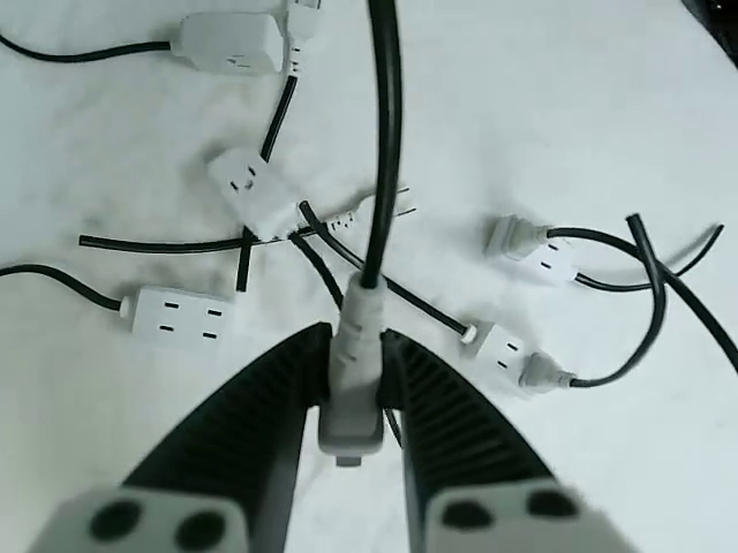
**Need depth of the spot at pixel (679, 334) from the camera. Answer in mm. Format: JSON**
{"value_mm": 342}

**How far from the spot at pixel (556, 59) is the white two-prong plug at (348, 386) in mm? Format: JSON**
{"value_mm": 300}

**am i right that the white two-prong plug at (348, 386) is further from camera than the spot at pixel (22, 86)
Format: JSON**
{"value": false}

**Can you measure the spot at pixel (616, 356) to the spot at pixel (709, 301) in mm? Format: JSON**
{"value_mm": 78}

**i need the depth for the spot at pixel (616, 356)
Answer in mm. Format: JSON**
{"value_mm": 333}

**Would you say the spot at pixel (556, 59) or the spot at pixel (537, 387) is farther from the camera? Format: JSON**
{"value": "spot at pixel (556, 59)"}

